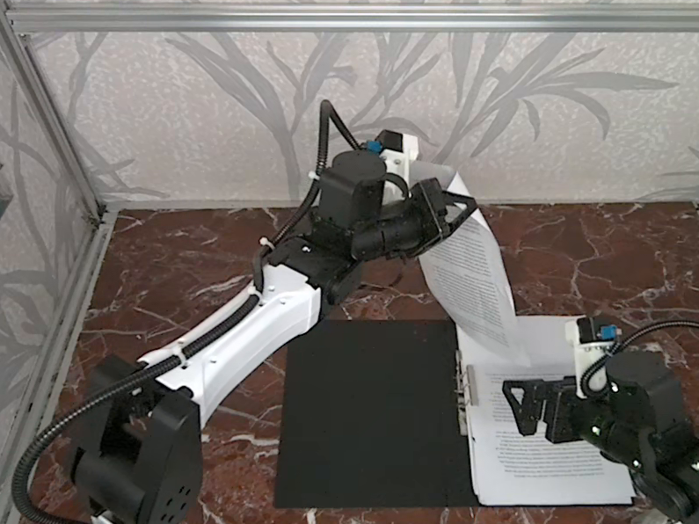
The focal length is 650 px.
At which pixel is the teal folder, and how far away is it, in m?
(408, 446), 0.930 m
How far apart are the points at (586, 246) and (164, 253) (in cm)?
76.5
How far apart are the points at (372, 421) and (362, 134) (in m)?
0.506
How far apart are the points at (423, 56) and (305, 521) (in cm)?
72.4
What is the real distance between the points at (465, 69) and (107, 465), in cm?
81.6
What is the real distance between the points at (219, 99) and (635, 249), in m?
0.786
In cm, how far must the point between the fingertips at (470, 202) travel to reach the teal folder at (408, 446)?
36.7
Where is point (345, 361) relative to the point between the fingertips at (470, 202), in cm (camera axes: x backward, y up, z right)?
-20.7, -23.1, -16.6
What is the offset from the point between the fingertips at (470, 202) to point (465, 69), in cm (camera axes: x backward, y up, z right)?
-25.3, 24.3, 2.9
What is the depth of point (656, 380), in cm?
61.5
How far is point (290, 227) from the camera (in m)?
0.688
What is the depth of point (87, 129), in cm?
113.1
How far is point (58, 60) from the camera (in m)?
1.030
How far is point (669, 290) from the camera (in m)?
1.122
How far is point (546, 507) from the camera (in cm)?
88.7
